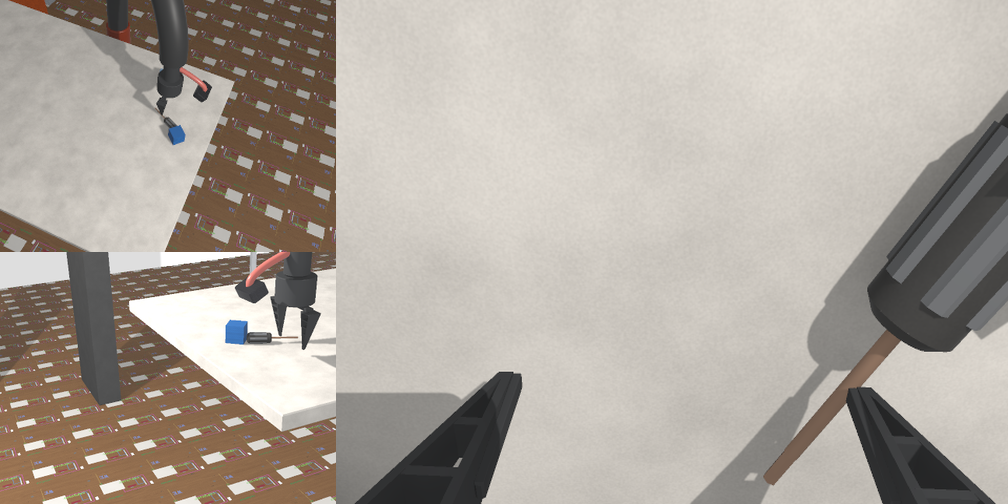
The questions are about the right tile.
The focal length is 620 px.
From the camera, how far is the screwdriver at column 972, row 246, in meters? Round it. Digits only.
0.11
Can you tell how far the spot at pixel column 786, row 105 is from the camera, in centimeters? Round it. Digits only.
12
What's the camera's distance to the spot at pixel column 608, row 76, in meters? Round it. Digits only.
0.12
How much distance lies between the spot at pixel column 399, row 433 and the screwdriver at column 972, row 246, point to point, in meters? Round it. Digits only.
0.15
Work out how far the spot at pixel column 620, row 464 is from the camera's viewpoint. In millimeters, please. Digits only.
169
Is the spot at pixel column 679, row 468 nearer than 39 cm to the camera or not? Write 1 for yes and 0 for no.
1
